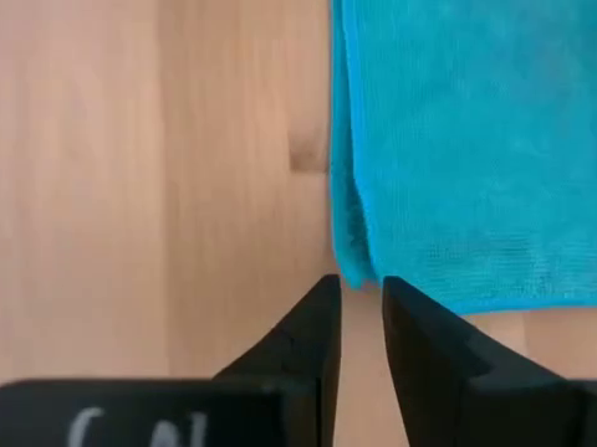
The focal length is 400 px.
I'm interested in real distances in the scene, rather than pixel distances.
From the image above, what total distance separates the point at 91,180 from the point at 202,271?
0.051m

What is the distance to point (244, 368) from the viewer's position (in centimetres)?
6.2

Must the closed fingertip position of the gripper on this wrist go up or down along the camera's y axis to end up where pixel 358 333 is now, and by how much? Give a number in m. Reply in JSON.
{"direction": "down", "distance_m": 0.024}

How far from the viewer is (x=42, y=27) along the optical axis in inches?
5.98

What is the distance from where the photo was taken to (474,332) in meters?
0.071

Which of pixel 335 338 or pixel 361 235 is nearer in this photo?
pixel 335 338

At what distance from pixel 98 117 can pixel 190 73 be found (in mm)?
36

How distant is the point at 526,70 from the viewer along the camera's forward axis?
0.160 meters

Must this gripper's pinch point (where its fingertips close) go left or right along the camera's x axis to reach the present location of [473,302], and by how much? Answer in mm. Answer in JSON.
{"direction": "right", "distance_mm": 49}

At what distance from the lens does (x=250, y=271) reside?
155 mm

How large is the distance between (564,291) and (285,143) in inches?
5.03

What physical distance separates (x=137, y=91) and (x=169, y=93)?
0.037 feet

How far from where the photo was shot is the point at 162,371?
0.500 ft

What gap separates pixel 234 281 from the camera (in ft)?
0.506

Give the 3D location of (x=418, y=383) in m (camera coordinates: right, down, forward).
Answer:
(0.023, 0.030, 0.075)

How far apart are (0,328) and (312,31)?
0.512 feet

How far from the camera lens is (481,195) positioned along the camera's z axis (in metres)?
0.157

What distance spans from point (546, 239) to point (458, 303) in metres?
0.047

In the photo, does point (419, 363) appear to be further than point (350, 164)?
No

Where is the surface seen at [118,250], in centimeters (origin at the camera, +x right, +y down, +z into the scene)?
(-6.4, 1.0, 15.2)

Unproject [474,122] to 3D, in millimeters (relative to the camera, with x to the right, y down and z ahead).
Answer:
(71, -41, 157)

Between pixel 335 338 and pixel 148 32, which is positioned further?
pixel 148 32

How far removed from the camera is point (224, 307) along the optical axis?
0.154 m

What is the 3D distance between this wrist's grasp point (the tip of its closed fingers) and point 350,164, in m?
0.063

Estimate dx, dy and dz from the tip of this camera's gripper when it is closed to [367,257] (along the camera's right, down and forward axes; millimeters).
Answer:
(7, -6, 47)
